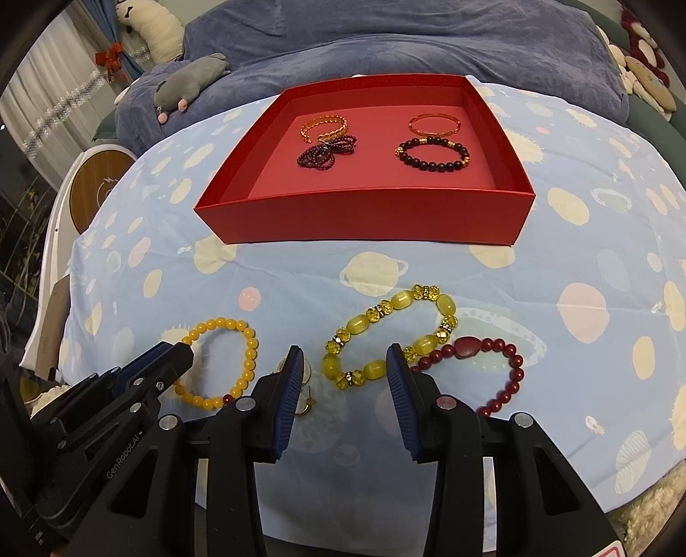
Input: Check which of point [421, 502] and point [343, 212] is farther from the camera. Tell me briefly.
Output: Point [343, 212] is further.
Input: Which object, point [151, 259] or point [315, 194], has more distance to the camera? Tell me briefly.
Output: Point [151, 259], it's more distant.
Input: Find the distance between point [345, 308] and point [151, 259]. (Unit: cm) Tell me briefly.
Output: I get 24.1 centimetres.
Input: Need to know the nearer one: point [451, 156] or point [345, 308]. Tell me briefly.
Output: Going with point [345, 308].
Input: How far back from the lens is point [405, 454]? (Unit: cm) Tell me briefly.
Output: Approximately 12.0 centimetres.
